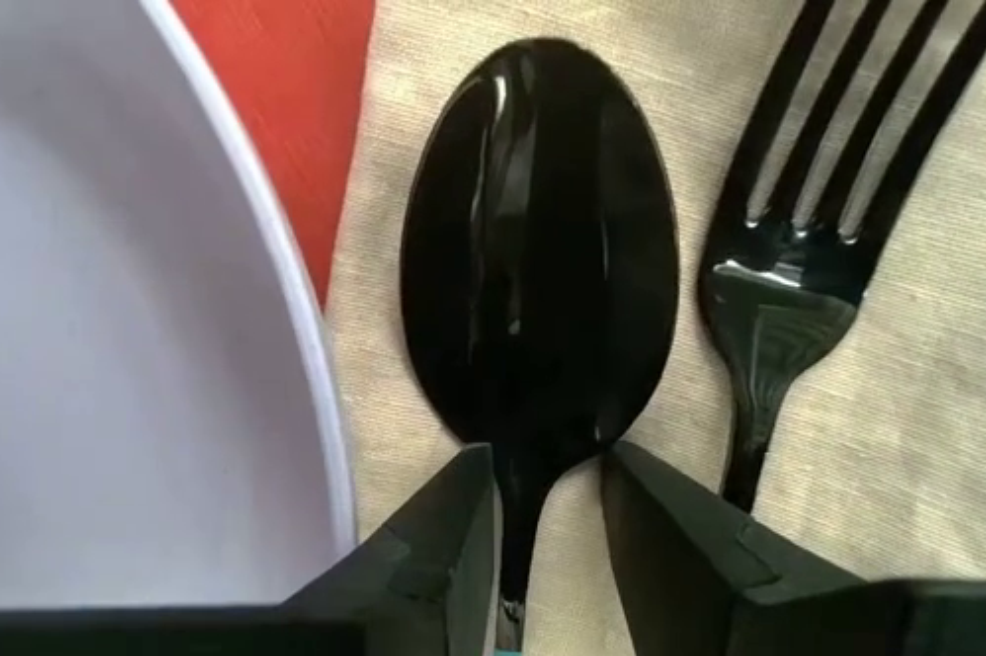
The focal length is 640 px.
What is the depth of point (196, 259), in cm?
10.6
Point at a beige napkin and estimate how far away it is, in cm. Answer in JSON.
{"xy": [937, 435], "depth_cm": 9.8}
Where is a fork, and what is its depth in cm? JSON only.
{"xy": [787, 269], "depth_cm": 9.8}
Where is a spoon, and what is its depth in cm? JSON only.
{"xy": [538, 253], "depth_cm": 9.7}
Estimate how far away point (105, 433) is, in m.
0.12
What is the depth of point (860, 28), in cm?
9.0
